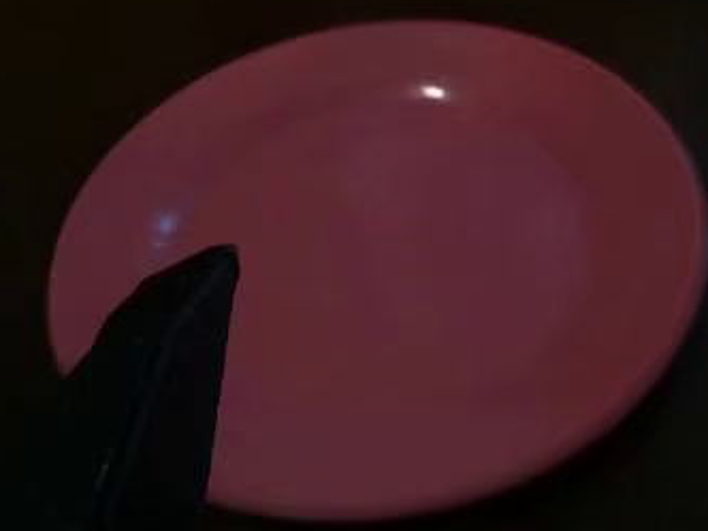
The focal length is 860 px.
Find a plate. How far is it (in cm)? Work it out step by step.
Position in the image: (463, 216)
Edges: (52, 270), (706, 270)
Apparent size = 706 − 52 = 654 px
Real size ≈ 18.2 cm
Distance = focal length × real size / apparent size = 860 × 18.2 / 654 = 23.9 cm
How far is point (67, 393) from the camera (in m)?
0.077
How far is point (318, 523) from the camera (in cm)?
19.6
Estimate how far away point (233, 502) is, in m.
0.189
